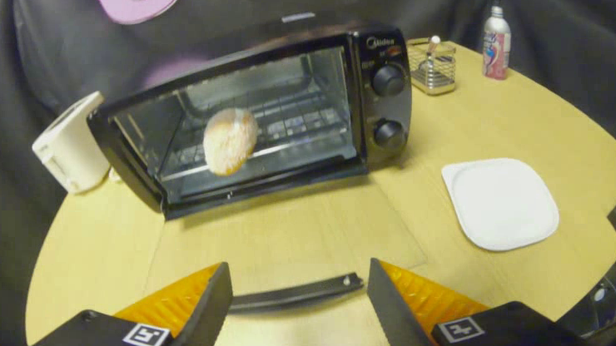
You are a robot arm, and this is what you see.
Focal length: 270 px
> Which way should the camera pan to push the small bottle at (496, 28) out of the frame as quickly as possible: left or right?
left
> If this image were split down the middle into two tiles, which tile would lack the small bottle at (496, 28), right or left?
left
